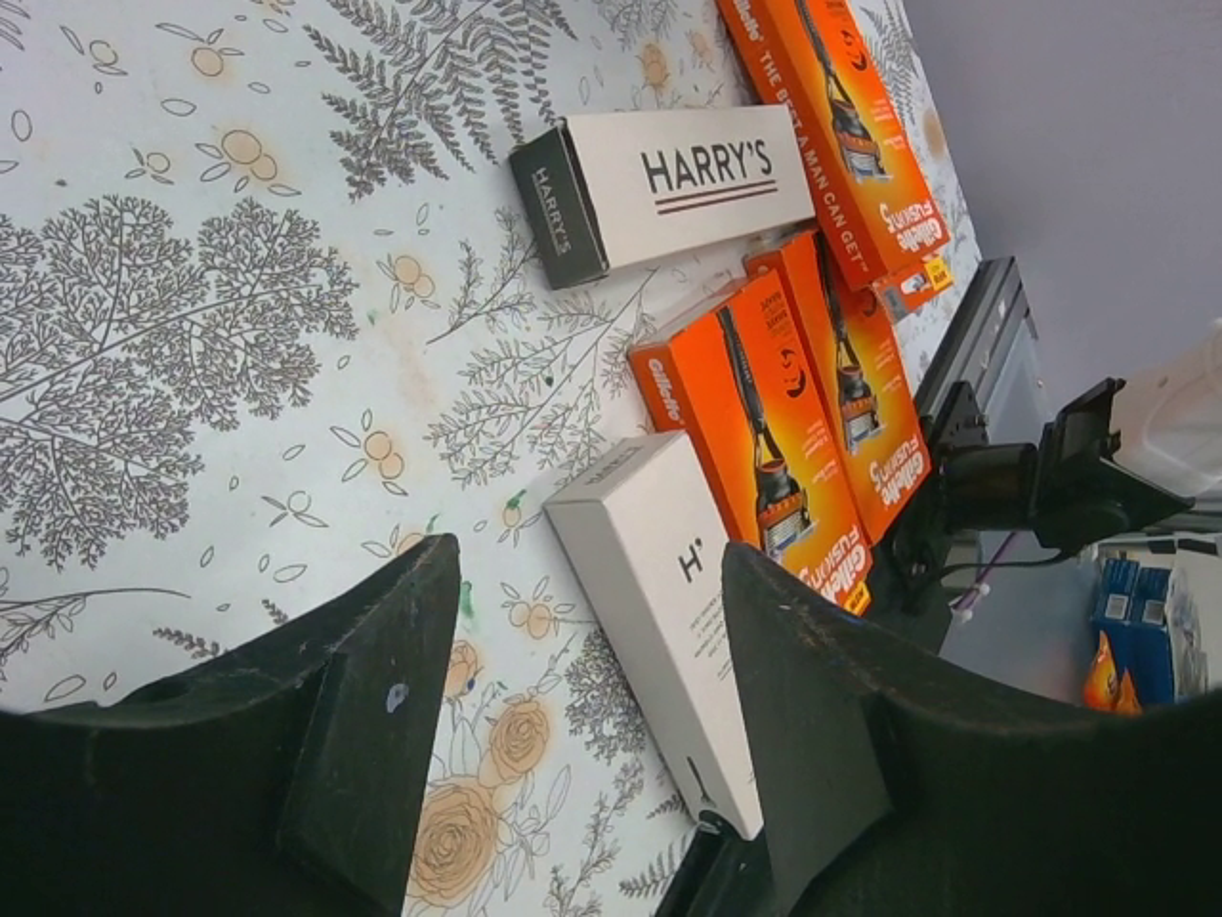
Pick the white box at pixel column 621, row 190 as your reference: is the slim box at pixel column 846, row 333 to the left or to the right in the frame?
right
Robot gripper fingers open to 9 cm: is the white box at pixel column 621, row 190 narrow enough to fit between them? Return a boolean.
true
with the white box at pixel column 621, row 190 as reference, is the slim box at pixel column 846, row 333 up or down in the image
down
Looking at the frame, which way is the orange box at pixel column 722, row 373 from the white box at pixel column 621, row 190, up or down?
down
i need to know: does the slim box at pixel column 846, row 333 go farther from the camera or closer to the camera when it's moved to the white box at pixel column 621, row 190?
closer
